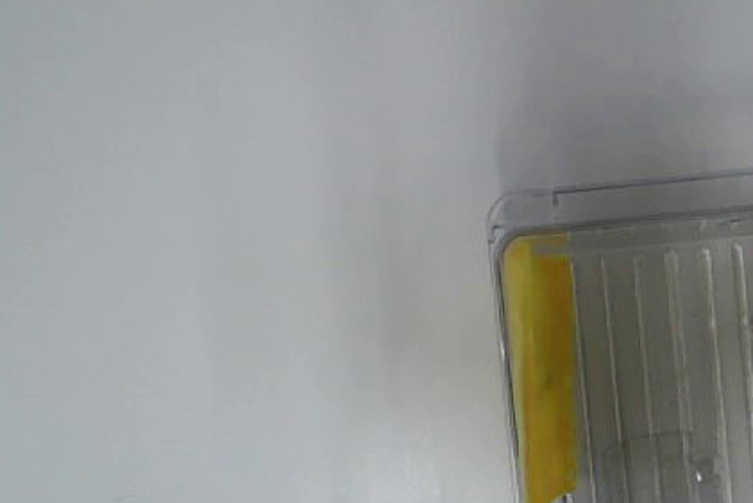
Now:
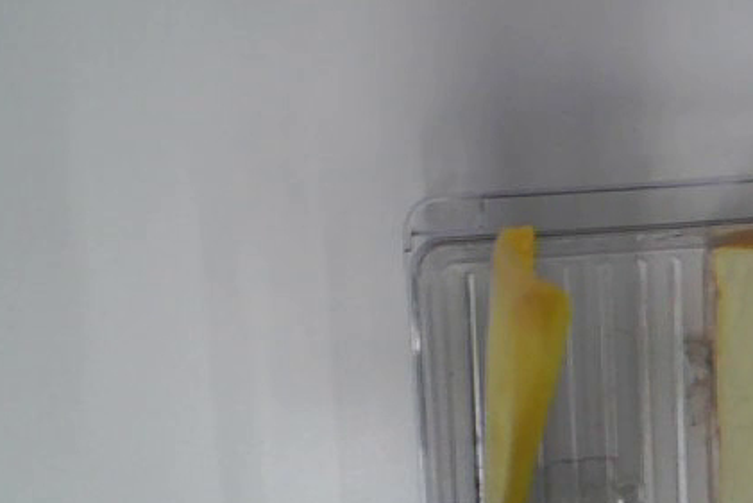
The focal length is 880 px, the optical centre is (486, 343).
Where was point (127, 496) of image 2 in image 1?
[249, 488]
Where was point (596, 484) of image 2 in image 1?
[673, 457]
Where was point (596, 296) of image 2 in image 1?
[664, 283]
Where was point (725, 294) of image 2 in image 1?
out of view
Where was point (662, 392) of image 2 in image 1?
[732, 371]
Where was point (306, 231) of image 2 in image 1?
[395, 241]
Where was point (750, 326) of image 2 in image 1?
out of view
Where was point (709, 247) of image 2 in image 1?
out of view
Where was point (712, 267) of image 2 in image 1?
out of view
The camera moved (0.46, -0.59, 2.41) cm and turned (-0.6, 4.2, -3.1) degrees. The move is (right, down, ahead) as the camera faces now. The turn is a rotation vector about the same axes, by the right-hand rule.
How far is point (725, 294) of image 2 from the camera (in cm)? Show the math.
In image 1: out of view, so can't triangulate
Depth by eye: about 27.1 cm
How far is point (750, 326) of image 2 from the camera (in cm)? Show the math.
In image 1: out of view, so can't triangulate
Depth by eye: about 26.2 cm
